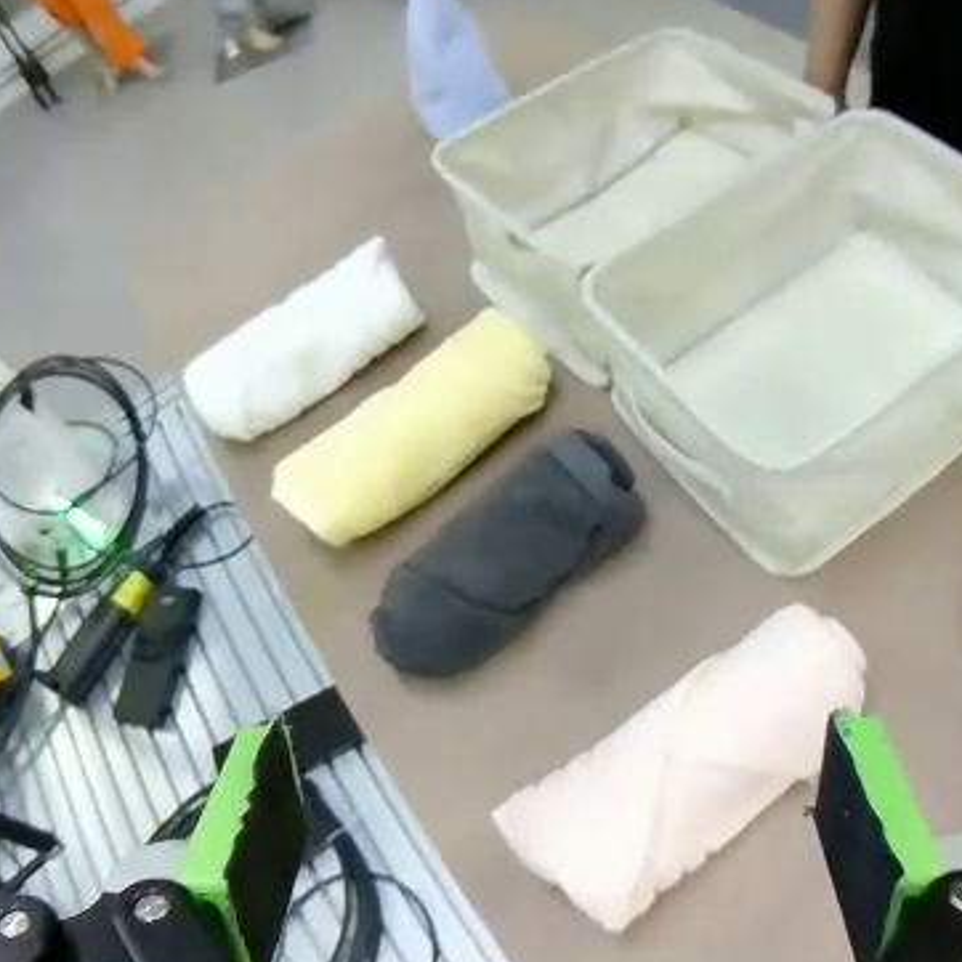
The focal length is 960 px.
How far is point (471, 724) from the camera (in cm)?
63.4
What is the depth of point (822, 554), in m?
0.622
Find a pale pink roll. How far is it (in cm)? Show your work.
Pixel: (636, 809)
Edges: (546, 879), (851, 635)
Size in the image = √((851 − 546)² + (879 − 635)²) = 391 px
Real size ≈ 22.1 cm
Distance from the camera = focal length × real size / size in the image = 960 × 22.1 / 391 = 54.3 cm
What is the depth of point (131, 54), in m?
3.221
